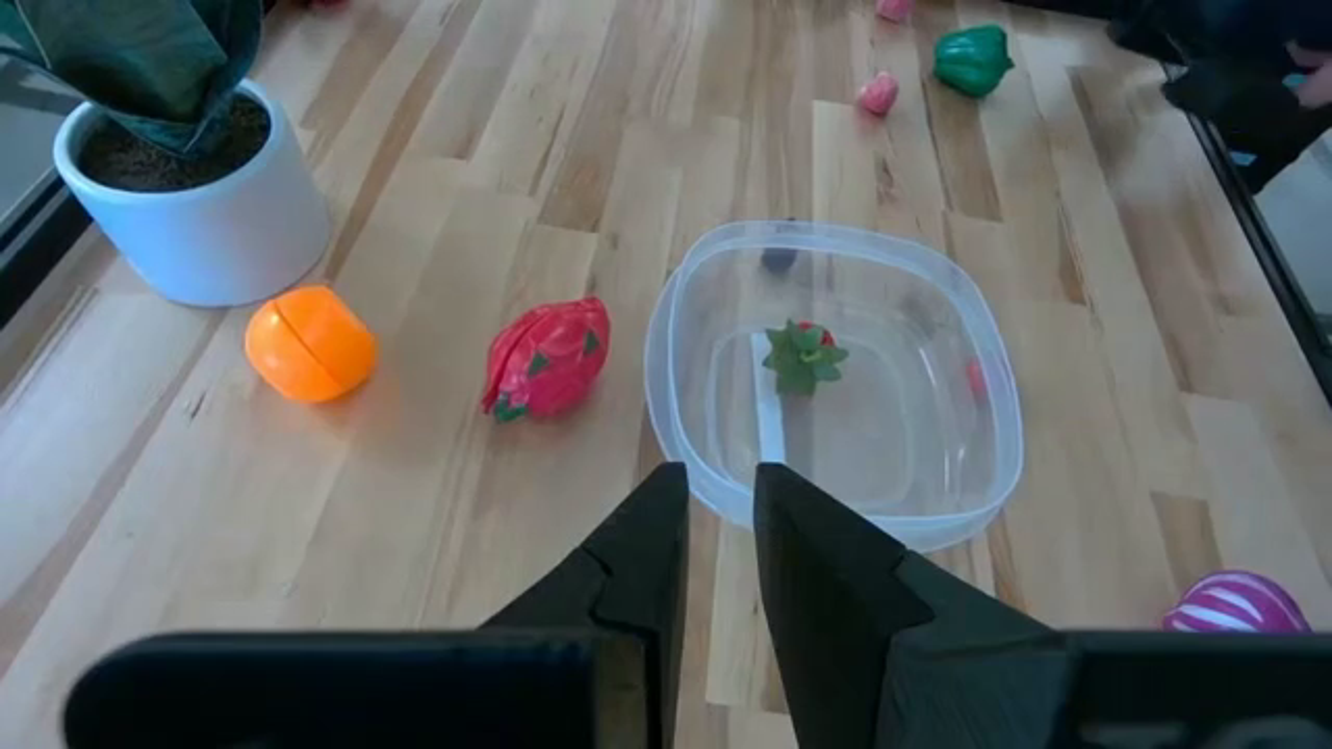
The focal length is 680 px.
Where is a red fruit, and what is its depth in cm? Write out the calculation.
Position in the image: (548, 352)
Endpoints: (488, 369), (606, 351)
Apparent size = sqrt((606 - 488)^2 + (369 - 351)^2) = 119 px
Actual size: about 5.4 cm
Distance = focal length * actual size / apparent size = 680 * 5.4 / 119 = 30.9 cm
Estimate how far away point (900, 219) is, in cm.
43.7
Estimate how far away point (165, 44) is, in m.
0.244
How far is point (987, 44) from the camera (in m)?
0.506
